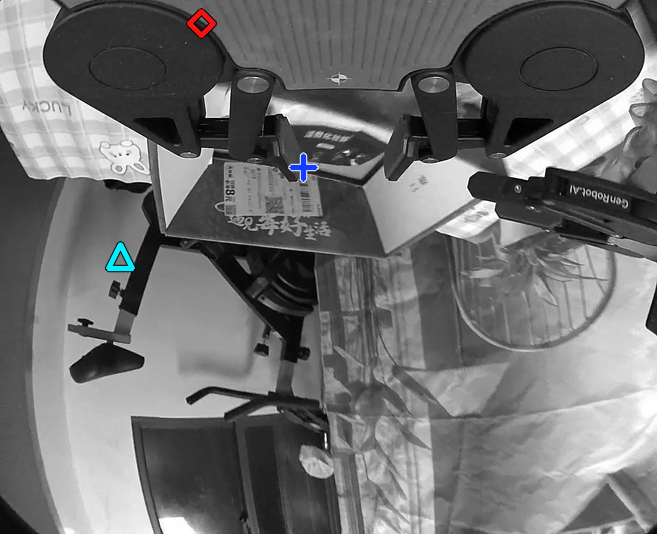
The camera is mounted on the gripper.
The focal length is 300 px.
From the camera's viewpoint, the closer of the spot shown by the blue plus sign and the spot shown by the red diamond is the spot shown by the red diamond.
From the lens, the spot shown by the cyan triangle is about 95.5 cm away.
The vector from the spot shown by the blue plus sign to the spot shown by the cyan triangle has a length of 97.6 cm.
